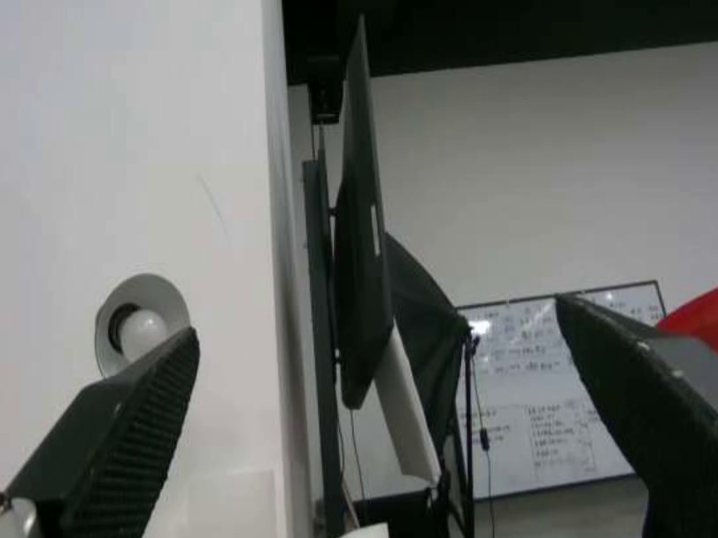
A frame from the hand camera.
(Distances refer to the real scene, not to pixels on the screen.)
| Euclidean the spot at x=559, y=441–the spot at x=227, y=7 | 2.49 metres |
| Euclidean the spot at x=643, y=250–the spot at x=147, y=318 | 3.44 metres |
| Euclidean the spot at x=686, y=70–the spot at x=350, y=424 | 3.44 metres |
| further back: the spot at x=643, y=250 or the spot at x=686, y=70 | the spot at x=686, y=70 |
| the spot at x=350, y=424 z-depth | 2.71 metres |
| foreground pick, the spot at x=559, y=441 vs the spot at x=227, y=7 | the spot at x=227, y=7 |
